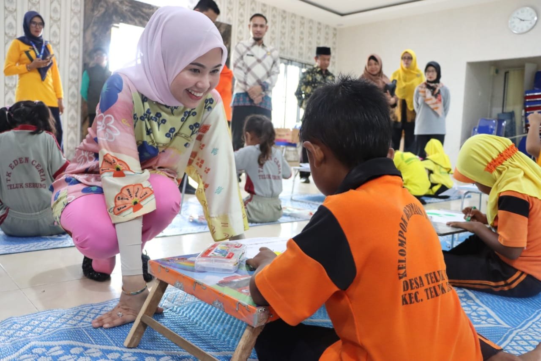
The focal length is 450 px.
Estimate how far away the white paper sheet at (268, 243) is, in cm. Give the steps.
Edges: (241, 243), (287, 237)
Physical size ≈ 15.2 cm
Size in the image = sqrt((287 - 241)^2 + (243 - 237)^2) = 46 px
Distance from the camera = focal length * physical size / size in the image = 450 * 15.2 / 46 = 148.7 cm
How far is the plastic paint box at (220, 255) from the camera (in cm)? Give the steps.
Edges: (197, 256), (244, 259)
Physical size ≈ 12.1 cm
Size in the image = sqrt((244 - 197)^2 + (259 - 256)^2) = 47 px
Distance from the camera = focal length * physical size / size in the image = 450 * 12.1 / 47 = 115.9 cm
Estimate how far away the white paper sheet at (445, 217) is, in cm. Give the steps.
Edges: (426, 214), (464, 219)
Physical size ≈ 20.3 cm
Size in the image = sqrt((464 - 426)^2 + (219 - 214)^2) = 38 px
Distance from the camera = focal length * physical size / size in the image = 450 * 20.3 / 38 = 240.4 cm
